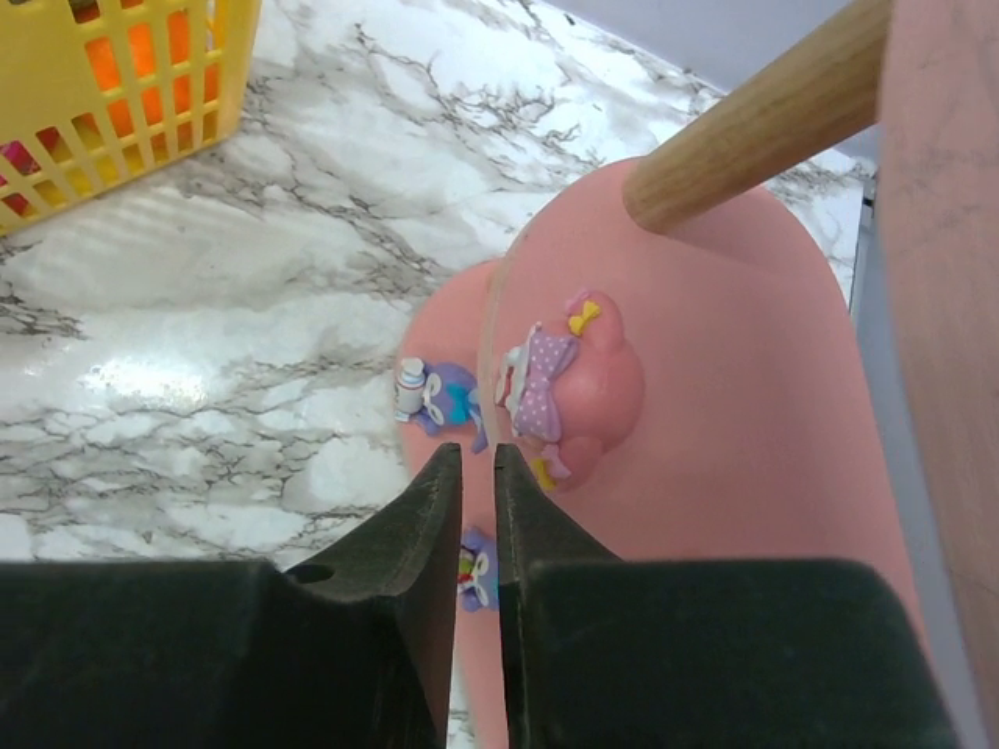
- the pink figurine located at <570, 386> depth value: 169mm
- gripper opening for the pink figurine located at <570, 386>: 41mm
